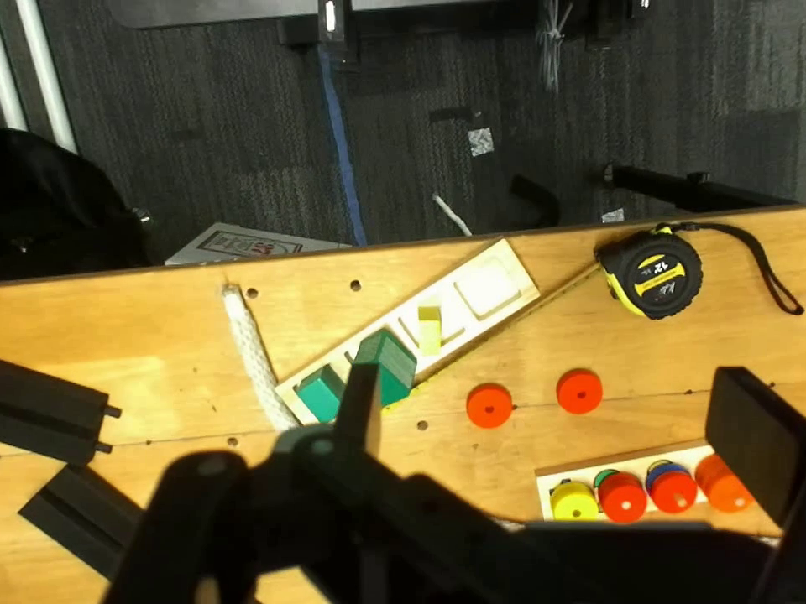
(1) How wide is the orange disc near (580,393), so I know how far to open the claw?
A. 0.010m
B. 0.024m
C. 0.015m
D. 0.037m
Solution: D
(2) How far is the orange disc near (580,393) from me, looking through this camera?
A. 0.168m
B. 0.502m
C. 0.290m
Solution: B
